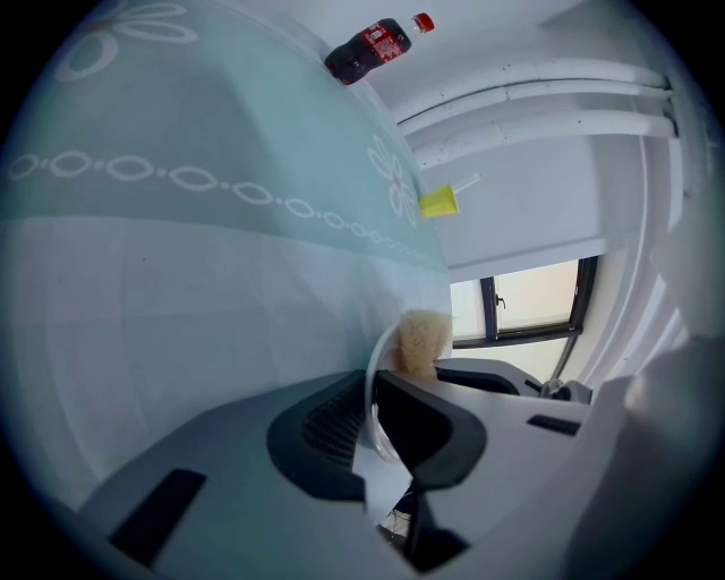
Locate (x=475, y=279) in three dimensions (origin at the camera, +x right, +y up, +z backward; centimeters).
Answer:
(60.9, 6.1, -84.0)

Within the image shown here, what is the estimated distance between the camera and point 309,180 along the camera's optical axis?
95mm

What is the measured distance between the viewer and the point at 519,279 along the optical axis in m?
1.004

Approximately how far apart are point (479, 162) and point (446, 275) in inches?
20.53

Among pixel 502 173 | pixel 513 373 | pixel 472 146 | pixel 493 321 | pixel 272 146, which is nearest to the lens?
pixel 272 146

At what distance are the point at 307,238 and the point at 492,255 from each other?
37.61 inches

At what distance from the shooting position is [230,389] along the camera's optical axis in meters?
0.048

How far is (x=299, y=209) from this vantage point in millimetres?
87

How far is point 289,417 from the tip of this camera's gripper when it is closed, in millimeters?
66

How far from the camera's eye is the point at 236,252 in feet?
0.191

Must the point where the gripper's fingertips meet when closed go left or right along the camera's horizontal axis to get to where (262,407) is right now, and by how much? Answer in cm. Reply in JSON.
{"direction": "left", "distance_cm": 5.6}

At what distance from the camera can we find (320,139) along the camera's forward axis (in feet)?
0.349

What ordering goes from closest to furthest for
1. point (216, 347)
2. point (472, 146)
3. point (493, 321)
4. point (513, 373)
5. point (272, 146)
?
point (216, 347)
point (272, 146)
point (513, 373)
point (472, 146)
point (493, 321)

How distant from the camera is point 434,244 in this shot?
1.308 ft

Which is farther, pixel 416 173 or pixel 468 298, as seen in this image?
pixel 468 298

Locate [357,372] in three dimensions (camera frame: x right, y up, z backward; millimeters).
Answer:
(-4, -52, -103)

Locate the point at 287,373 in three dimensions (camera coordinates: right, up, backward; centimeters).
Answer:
(-3.4, -3.7, -6.8)

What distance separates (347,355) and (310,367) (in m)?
0.027

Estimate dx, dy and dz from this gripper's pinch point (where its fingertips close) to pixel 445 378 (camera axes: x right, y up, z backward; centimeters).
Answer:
(6.1, -2.1, -1.7)

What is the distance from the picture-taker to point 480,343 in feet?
4.547

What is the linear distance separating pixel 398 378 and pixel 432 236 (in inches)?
14.99

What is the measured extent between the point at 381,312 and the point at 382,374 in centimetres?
5.4

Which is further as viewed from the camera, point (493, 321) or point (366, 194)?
point (493, 321)

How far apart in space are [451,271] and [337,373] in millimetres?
944

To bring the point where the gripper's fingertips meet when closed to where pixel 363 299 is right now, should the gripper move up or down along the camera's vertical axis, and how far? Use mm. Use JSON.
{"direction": "up", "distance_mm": 47}

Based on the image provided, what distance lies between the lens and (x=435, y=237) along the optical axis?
43.1 cm
